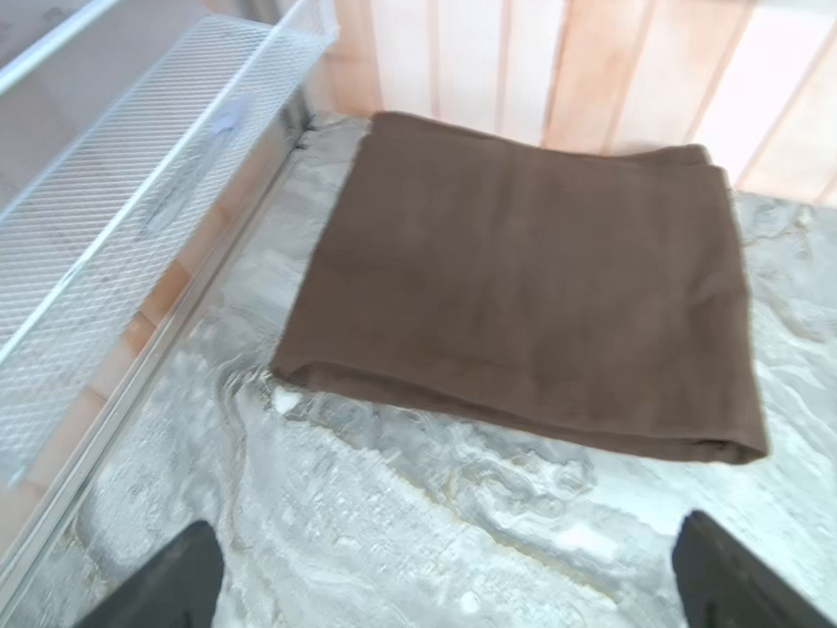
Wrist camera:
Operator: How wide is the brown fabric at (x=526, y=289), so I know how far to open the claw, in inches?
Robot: Somewhere near 8.7 inches.
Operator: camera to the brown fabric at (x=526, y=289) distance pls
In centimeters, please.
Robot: Somewhere near 36.1 centimeters.
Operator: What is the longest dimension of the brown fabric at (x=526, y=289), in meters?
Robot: It's 0.329 meters long.
